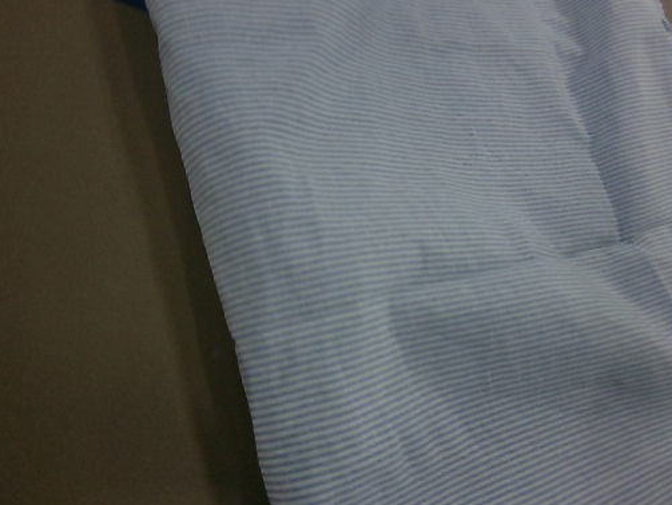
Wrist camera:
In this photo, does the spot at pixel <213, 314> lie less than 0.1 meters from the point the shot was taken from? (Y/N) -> N
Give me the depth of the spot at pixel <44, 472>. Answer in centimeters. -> 17.3 centimeters
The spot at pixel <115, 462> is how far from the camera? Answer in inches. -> 7.2 inches
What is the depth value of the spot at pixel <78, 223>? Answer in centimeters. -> 20.1 centimeters
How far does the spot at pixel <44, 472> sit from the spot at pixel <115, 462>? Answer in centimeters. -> 2.0 centimeters
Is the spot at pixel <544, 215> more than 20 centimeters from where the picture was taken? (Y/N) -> Y
